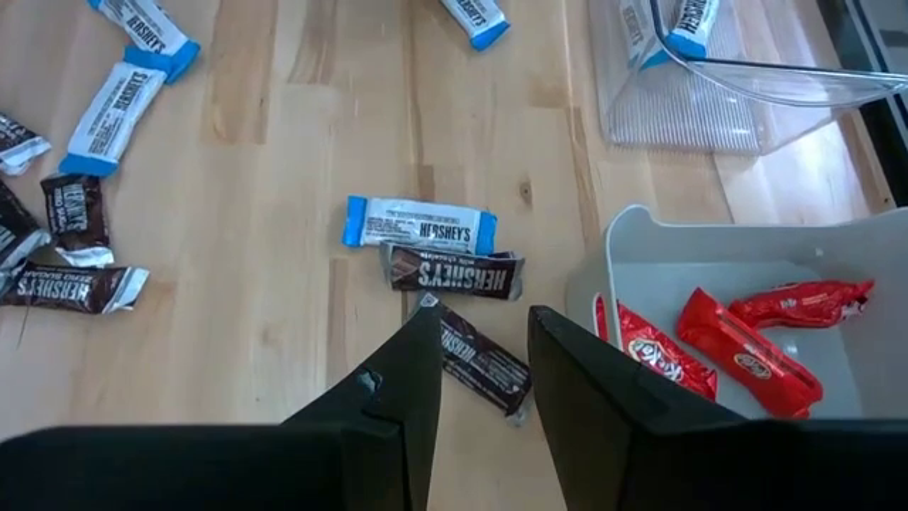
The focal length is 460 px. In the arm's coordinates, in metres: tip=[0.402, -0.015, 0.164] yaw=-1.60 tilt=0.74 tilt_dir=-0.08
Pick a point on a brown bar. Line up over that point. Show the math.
Brown bar: pixel (483, 365)
Going straight down, the gripper lands at: (454, 394)
Offset right in the picture ≈ 0.016 m
Offset up in the picture ≈ 0.015 m
Picture right, in the arm's axes = (cos(yaw), sin(yaw)) = (cos(-1.60), sin(-1.60)) = (-0.029, -1.000)
Picture up, in the arm's axes = (-sin(yaw), cos(yaw)) = (1.000, -0.029)
Move = offset right · picture right + offset up · picture up = 0.016 · (-0.029, -1.000) + 0.015 · (1.000, -0.029) = (0.015, -0.016) m
Target = tip + move = (0.402, -0.015) + (0.015, -0.016) = (0.417, -0.031) m
Length of the move = √(0.015² + (-0.016)²) = 0.022 m
Lined up to begin with (within 0.02 m)? 0.022 ≥ 0.02, so no
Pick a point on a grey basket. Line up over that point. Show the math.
Grey basket: pixel (738, 307)
Going straight down, the gripper lands at: (454, 394)
Offset right in the picture ≈ 0.170 m
Offset up in the picture ≈ 0.050 m
Picture right, in the arm's axes = (cos(yaw), sin(yaw)) = (cos(-1.60), sin(-1.60)) = (-0.029, -1.000)
Picture up, in the arm's axes = (-sin(yaw), cos(yaw)) = (1.000, -0.029)
Move = offset right · picture right + offset up · picture up = 0.170 · (-0.029, -1.000) + 0.050 · (1.000, -0.029) = (0.045, -0.171) m
Target = tip + move = (0.402, -0.015) + (0.045, -0.171) = (0.447, -0.186) m
Length of the move = √(0.045² + (-0.171)²) = 0.177 m
Lined up to begin with (within 0.02 m)? 0.177 ≥ 0.02, so no
